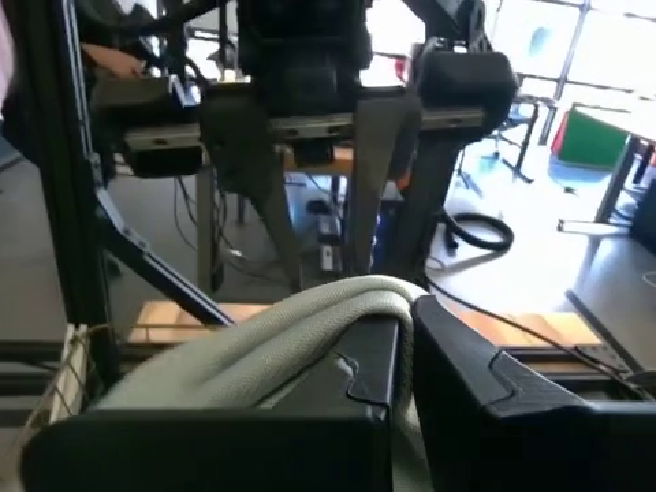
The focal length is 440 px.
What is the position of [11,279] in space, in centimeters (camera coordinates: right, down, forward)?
(-145.0, 15.4, 216.3)

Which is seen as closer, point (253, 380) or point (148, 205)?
point (253, 380)

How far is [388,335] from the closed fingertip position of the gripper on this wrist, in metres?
0.03

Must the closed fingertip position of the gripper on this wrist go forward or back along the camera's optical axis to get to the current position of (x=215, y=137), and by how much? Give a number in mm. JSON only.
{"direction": "forward", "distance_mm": 85}

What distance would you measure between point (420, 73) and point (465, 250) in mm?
2825

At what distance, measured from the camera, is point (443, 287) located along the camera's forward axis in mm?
2467

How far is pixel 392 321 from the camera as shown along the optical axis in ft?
0.29

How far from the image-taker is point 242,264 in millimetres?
2238

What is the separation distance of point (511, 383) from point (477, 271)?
2772 mm

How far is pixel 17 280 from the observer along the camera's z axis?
215.5 cm

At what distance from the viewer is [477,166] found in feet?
15.31

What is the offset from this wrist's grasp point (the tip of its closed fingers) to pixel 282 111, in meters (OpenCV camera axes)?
(-0.041, -0.079, 0.097)

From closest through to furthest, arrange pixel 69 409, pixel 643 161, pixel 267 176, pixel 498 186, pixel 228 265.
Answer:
pixel 267 176 → pixel 69 409 → pixel 228 265 → pixel 643 161 → pixel 498 186

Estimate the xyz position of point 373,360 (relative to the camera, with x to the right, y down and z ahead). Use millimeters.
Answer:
(7, 18, 71)

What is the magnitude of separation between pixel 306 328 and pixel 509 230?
10.880ft

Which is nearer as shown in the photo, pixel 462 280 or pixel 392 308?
pixel 392 308

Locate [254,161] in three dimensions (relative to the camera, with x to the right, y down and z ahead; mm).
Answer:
(-31, -36, 194)

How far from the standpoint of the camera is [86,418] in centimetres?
3.5

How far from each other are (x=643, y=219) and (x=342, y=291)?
4014mm

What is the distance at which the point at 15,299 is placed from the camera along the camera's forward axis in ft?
6.66

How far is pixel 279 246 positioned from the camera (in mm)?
187

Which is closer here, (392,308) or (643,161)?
(392,308)

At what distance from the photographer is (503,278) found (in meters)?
2.63

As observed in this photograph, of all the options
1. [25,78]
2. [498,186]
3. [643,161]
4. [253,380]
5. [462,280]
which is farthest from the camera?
[498,186]

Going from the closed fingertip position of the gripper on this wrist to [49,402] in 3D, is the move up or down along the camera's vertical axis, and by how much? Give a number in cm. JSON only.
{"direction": "down", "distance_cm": 14.2}

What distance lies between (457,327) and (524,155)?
4.90m

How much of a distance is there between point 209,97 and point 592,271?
10.485 feet
